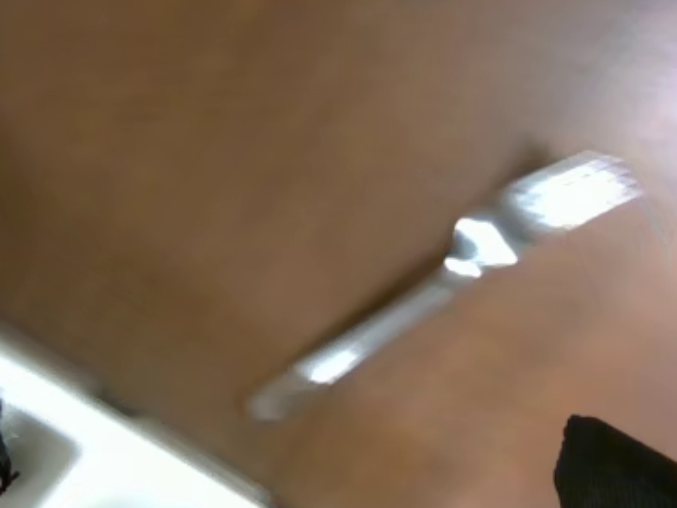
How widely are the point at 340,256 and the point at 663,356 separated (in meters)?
0.165

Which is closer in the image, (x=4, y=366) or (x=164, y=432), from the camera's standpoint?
(x=4, y=366)

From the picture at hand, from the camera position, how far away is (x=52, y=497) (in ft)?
0.810

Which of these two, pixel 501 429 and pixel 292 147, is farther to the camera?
pixel 501 429

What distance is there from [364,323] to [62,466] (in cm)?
14.1

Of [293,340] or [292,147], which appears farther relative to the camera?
[293,340]

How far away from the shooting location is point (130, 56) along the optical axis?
22.6 cm

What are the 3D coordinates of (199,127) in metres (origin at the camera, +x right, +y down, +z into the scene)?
(-0.057, -0.052, 0.239)

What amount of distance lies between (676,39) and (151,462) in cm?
27.0

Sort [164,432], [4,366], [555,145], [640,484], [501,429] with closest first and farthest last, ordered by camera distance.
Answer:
[640,484] → [4,366] → [555,145] → [164,432] → [501,429]

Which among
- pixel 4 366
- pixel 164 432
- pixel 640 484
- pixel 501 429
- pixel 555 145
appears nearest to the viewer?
pixel 640 484

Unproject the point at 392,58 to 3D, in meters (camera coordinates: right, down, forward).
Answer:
(0.021, -0.078, 0.239)

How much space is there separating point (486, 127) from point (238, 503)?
187 millimetres

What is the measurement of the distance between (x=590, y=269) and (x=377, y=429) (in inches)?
4.90

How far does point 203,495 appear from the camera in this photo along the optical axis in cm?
24.6

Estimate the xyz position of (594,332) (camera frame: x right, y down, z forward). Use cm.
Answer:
(11.8, 3.6, 29.7)

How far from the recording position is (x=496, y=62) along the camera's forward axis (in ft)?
0.802

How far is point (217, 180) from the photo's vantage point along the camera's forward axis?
0.248m

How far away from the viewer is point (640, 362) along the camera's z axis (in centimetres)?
30.6

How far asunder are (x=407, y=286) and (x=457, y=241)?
30 millimetres

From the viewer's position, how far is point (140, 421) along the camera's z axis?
0.939 feet

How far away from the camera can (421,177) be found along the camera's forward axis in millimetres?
259

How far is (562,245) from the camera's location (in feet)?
0.913
